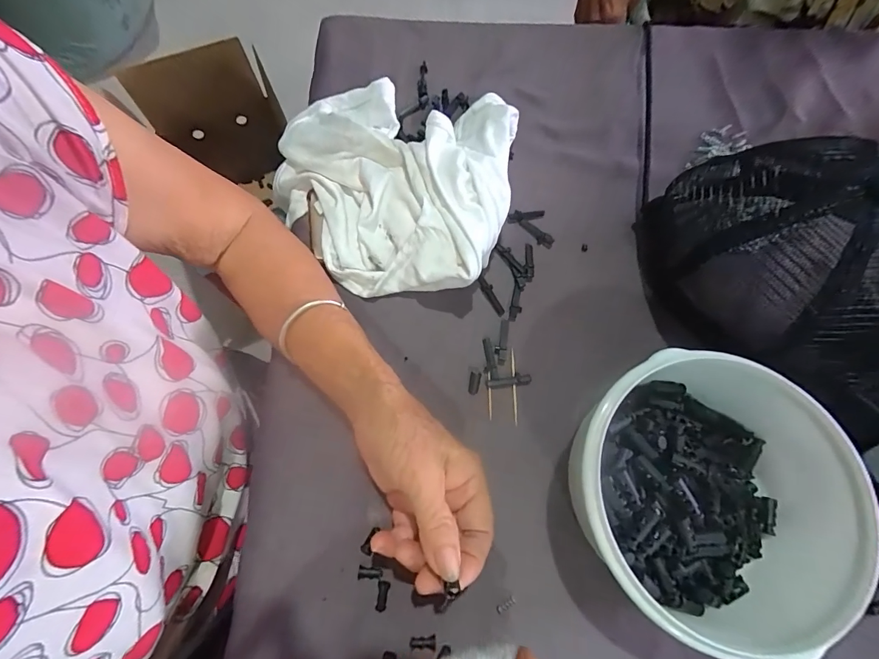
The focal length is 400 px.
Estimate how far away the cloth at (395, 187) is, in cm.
35.2
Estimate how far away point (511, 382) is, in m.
0.317
